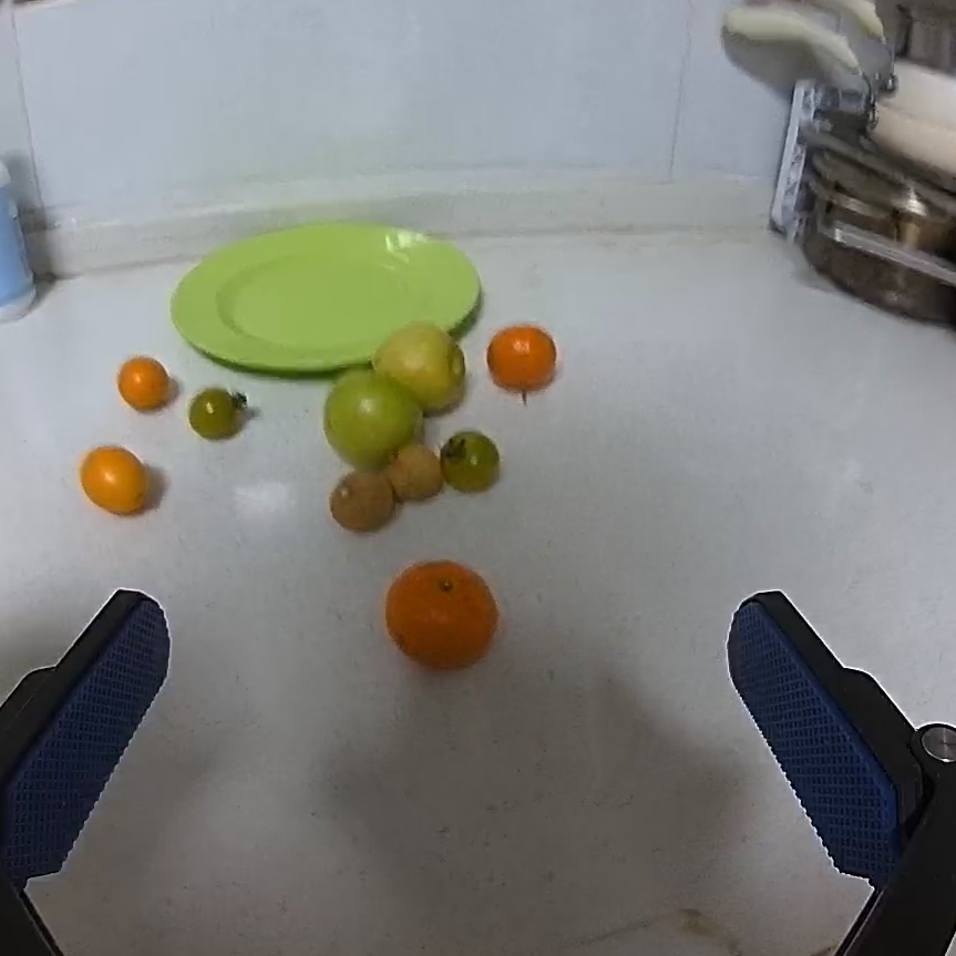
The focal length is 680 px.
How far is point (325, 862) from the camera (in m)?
0.183
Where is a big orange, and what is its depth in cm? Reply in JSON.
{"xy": [441, 612], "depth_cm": 23.9}
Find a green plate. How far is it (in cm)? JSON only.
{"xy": [312, 297], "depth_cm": 49.1}
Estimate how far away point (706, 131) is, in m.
0.600
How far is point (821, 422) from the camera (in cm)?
38.7
